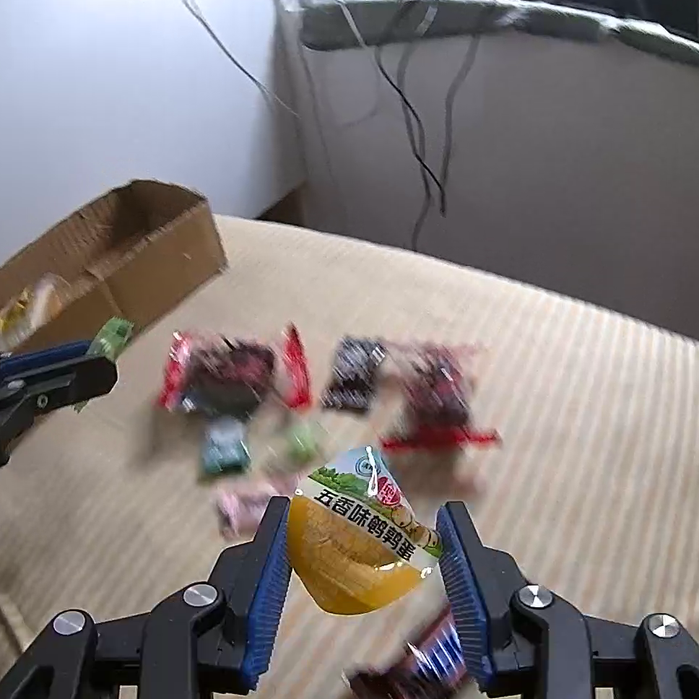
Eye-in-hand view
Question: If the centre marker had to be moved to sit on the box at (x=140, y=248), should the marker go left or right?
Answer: left

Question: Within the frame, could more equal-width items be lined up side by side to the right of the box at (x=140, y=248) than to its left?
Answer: yes

